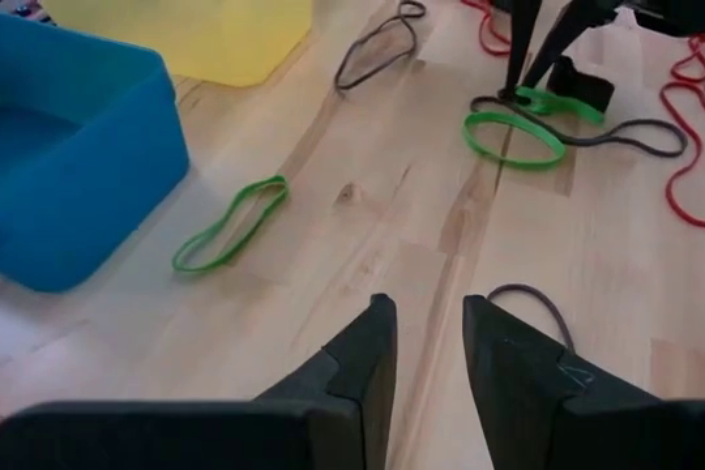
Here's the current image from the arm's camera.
To shove the blue bin at (80,156) toward the middle of the image, which side of it do you press on, right or left? Answer: left
Would shoving the yellow basket at (222,39) leftward bring it closer to the middle of the picture? Answer: no
